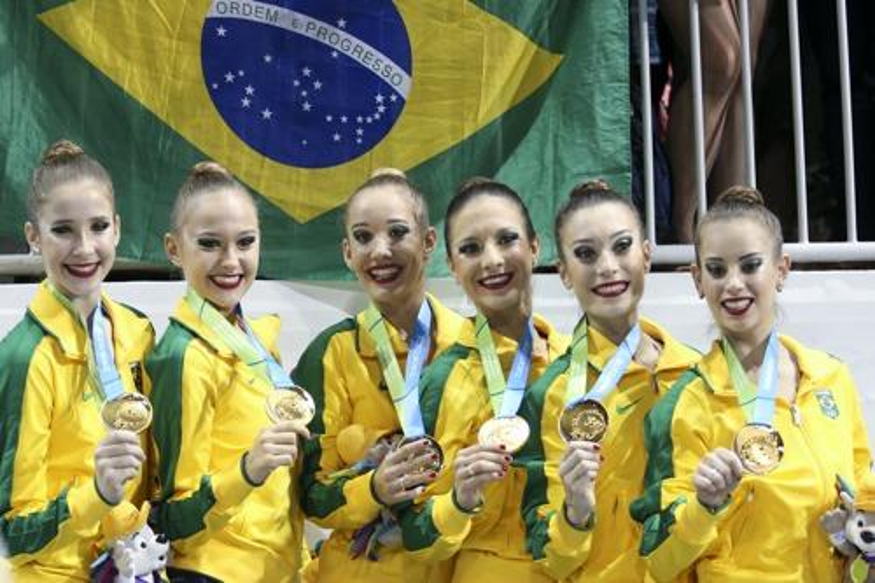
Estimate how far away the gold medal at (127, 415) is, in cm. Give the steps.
Endpoints: (101, 413), (152, 413)
Real size ≈ 15.2 cm
Size in pixels = 152 - 101 = 51 px
Focal length ≈ 1770 px
Distance = focal length * real size / size in pixels = 1770 * 15.2 / 51 = 527.5 cm
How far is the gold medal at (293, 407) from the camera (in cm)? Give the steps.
Endpoints: (266, 404), (315, 404)
Real size ≈ 15.0 cm
Size in pixels = 315 - 266 = 49 px
Distance = focal length * real size / size in pixels = 1770 * 15.0 / 49 = 541.8 cm
